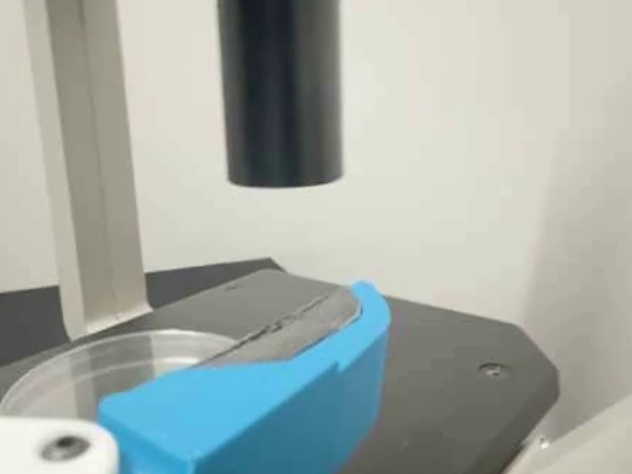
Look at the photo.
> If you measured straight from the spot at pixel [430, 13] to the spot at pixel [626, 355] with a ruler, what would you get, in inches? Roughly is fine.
Approximately 10in
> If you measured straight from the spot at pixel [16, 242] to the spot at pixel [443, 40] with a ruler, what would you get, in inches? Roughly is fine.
Approximately 23in
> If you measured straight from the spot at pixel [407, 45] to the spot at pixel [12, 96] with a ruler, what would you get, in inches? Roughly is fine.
Approximately 19in
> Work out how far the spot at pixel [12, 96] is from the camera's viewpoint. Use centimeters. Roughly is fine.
Approximately 71cm
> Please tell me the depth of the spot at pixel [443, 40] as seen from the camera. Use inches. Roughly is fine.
Approximately 17in
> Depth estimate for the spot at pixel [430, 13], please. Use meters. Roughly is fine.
Approximately 0.43m
